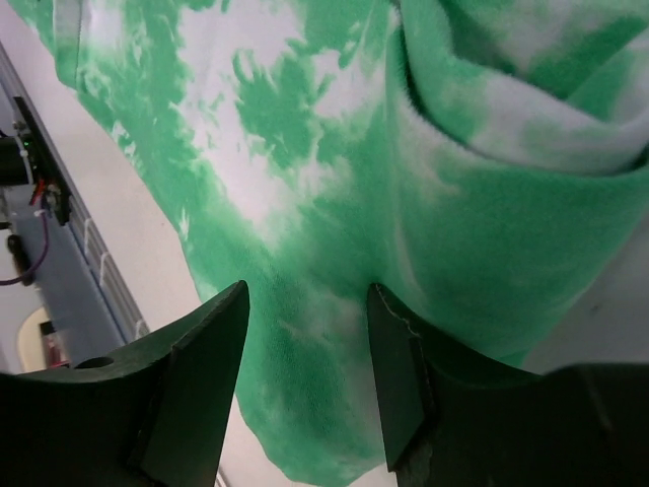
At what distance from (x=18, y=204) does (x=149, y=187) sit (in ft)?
2.441

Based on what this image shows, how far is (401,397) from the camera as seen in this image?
0.095 metres

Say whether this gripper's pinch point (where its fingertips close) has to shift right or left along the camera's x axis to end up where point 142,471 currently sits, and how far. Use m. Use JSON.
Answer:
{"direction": "left", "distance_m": 0.026}

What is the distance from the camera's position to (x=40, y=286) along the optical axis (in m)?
0.854

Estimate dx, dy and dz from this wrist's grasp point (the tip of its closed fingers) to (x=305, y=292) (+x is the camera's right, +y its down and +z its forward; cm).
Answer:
(-0.2, 0.1, 1.4)

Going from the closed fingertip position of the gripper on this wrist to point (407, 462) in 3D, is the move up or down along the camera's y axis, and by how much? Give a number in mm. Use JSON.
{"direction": "down", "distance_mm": 31}

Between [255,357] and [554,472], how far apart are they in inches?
6.15

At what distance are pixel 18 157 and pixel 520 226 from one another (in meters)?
0.610

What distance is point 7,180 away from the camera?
504 millimetres

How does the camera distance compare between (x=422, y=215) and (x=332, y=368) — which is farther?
(x=332, y=368)

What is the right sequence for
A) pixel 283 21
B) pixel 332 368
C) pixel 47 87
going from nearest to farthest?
pixel 283 21
pixel 332 368
pixel 47 87

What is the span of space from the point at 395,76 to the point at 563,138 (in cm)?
4.3

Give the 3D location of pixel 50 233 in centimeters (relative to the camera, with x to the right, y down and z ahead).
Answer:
(-43.1, -2.5, 61.6)

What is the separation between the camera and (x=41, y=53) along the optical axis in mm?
403

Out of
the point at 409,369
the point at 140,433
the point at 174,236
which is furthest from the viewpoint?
the point at 174,236

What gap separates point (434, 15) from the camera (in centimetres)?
9.2

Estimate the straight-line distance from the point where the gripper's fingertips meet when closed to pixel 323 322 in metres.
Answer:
0.019

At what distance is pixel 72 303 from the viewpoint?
63.2cm

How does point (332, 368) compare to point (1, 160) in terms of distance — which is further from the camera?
point (1, 160)

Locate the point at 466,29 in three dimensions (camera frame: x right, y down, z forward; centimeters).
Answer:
(3.3, -5.1, 9.2)

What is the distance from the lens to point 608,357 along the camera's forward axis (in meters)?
0.099

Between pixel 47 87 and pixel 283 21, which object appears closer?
pixel 283 21

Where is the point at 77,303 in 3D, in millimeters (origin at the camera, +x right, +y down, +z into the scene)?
(-375, 82, 597)

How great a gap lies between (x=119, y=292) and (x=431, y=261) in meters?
0.398

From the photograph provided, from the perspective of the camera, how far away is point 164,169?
0.225 metres

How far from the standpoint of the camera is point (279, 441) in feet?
0.613

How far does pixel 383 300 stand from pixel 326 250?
36mm
